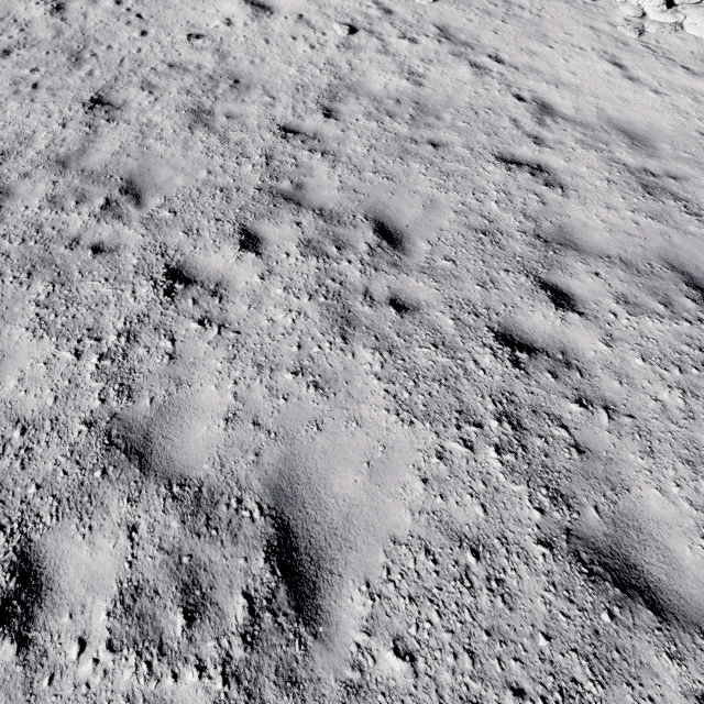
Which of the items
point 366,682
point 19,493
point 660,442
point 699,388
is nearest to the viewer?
point 366,682

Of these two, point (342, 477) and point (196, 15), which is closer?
point (342, 477)

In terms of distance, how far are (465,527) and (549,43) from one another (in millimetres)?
12197

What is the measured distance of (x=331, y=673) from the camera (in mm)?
2314

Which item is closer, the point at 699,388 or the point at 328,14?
the point at 699,388

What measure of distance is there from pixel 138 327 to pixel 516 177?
20.4 ft

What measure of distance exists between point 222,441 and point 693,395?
468cm

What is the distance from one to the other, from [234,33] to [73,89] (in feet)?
14.2

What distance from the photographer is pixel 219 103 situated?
7363 millimetres

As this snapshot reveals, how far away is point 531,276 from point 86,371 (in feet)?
17.5

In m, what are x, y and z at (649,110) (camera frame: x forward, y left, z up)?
(7.53, -6.37, 5.17)

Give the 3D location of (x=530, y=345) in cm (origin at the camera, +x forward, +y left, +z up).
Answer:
(393, -199, 7)

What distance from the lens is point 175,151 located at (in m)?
6.33

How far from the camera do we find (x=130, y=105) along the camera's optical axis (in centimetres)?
722

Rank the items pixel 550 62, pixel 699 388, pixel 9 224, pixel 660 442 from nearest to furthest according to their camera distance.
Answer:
1. pixel 660 442
2. pixel 699 388
3. pixel 9 224
4. pixel 550 62

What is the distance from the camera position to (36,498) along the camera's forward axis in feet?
9.61

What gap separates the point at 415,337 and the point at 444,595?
7.85 feet

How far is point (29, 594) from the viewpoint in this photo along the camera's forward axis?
2551 mm

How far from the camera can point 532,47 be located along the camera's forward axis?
9047 millimetres

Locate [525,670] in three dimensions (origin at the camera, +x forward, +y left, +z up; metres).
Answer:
(2.33, -1.15, -2.11)

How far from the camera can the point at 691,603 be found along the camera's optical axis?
2557 millimetres

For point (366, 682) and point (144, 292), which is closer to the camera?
point (366, 682)

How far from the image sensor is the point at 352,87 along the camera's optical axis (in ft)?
26.0
